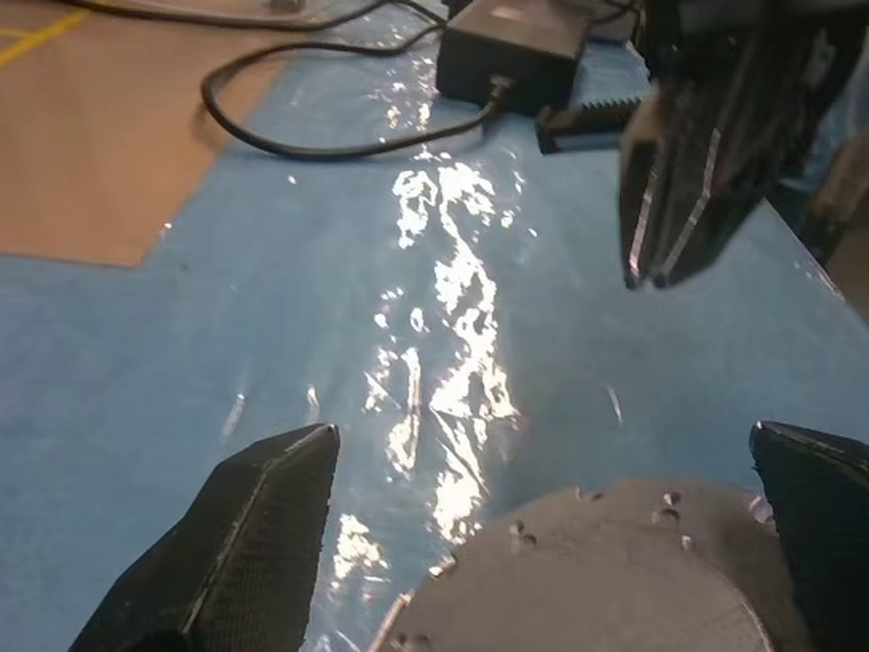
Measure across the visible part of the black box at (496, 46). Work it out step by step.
Actual size ≈ 8.9 cm
Opposite edges: (443, 34), (577, 65)
Size in the image = √((577 - 443)² + (65 - 34)²) = 138 px
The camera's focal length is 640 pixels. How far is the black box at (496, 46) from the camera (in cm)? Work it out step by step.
Depth = focal length · actual size / size in the image = 640 · 8.9 / 138 = 41.3 cm
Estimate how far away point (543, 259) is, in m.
0.299
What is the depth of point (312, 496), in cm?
9.1
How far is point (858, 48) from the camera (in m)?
0.148
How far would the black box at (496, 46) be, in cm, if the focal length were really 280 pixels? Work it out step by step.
Depth = focal length · actual size / size in the image = 280 · 8.9 / 138 = 18.1 cm
